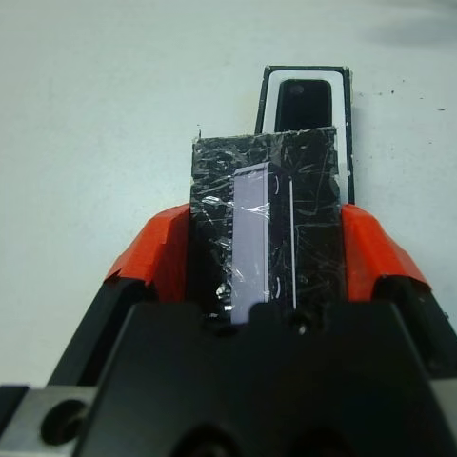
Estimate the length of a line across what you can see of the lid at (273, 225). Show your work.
Physical span: about 5.9 cm
Edges: (190, 231), (341, 221)
Span in pixels = sqrt((341 - 190)^2 + (231 - 221)^2) = 151 px
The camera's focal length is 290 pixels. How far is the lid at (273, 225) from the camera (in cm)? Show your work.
Distance = focal length * physical span / span in pixels = 290 * 5.9 / 151 = 11.3 cm
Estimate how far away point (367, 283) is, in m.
0.087
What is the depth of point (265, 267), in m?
0.102
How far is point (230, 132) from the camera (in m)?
0.181
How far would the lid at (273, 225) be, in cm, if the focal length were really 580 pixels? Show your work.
Distance = focal length * physical span / span in pixels = 580 * 5.9 / 151 = 22.7 cm
